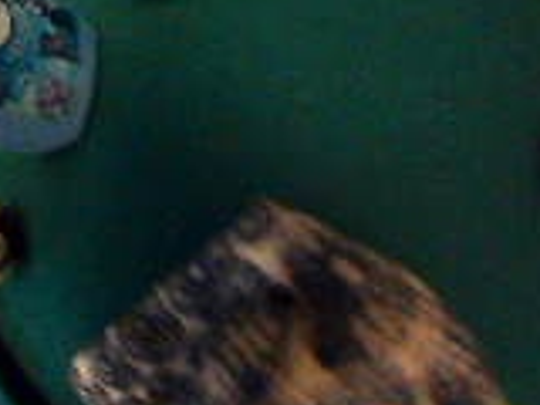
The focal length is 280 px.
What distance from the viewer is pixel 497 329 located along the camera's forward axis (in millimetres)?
96

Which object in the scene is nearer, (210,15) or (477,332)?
(477,332)

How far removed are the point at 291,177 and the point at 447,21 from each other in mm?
130

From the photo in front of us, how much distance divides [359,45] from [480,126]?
76mm

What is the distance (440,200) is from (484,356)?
3.38 inches

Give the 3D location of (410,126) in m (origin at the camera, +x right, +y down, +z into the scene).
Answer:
(0.066, -0.035, 0.116)

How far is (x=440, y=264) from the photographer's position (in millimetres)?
107

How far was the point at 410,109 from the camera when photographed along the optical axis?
0.381 feet

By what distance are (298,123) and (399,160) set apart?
5.0 centimetres

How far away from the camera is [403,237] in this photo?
0.112 metres

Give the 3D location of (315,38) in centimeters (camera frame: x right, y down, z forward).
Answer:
(2.4, -8.7, 12.9)

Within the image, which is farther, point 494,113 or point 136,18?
point 136,18

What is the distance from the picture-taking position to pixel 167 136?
0.137 metres

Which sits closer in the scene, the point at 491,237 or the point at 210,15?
the point at 491,237

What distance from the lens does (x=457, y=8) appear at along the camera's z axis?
0.111 metres

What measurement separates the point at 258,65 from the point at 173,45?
0.060 metres

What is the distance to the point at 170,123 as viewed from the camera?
138 millimetres

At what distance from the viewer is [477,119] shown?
0.107 meters

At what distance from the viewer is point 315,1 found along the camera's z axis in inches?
5.16

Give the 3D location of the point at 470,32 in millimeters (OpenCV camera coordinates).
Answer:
(116, -96, 109)

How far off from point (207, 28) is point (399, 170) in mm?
135
